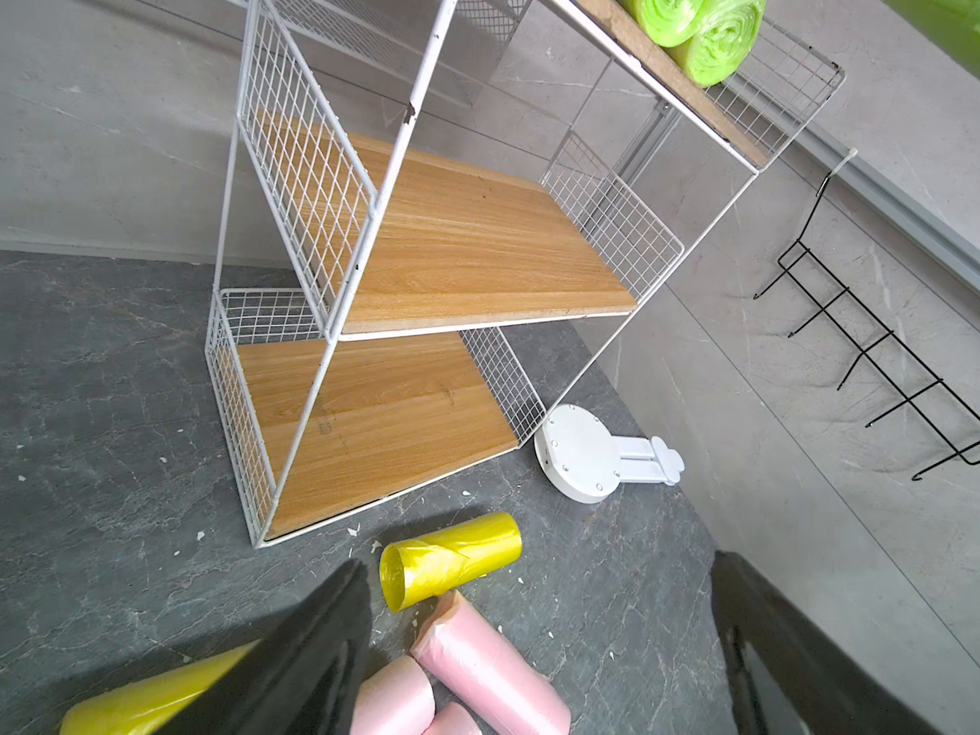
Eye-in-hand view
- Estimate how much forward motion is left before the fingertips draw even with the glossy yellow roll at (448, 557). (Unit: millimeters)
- approximately 185 millimeters
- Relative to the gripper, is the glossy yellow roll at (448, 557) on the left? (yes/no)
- yes
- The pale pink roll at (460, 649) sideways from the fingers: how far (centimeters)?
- left by 6.7 centimeters
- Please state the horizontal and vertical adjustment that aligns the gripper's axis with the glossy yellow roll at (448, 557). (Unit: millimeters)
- left by 83 millimeters, down by 227 millimeters
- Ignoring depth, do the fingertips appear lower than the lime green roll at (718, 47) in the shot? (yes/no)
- yes
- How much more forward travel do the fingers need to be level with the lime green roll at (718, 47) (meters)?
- approximately 0.203 meters
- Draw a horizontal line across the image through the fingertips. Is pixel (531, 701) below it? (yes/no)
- yes
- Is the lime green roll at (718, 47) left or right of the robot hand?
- right
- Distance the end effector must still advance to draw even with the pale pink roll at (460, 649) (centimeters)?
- approximately 13.3 centimeters
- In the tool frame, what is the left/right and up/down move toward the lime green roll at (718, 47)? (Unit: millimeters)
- right by 94 millimeters, up by 125 millimeters
